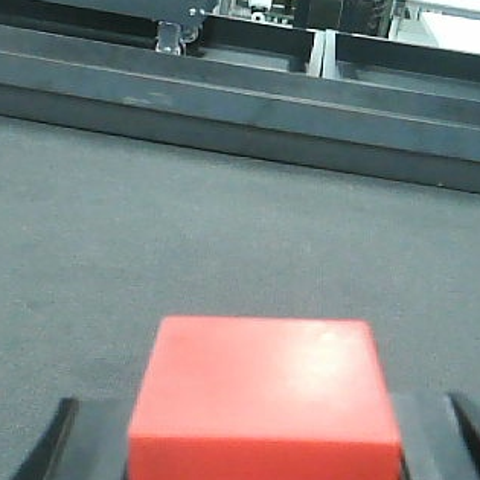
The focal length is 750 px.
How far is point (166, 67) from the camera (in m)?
1.104
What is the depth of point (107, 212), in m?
0.736
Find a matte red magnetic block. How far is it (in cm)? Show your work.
Position in the image: (264, 473)
Opposite edges: (128, 474), (400, 474)
Size in pixels = 400 − 128 = 272 px
Real size ≈ 3.3 cm
Distance from the camera = focal length × real size ÷ size in pixels = 750 × 3.3 ÷ 272 = 9.1 cm
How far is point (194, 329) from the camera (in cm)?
11.5
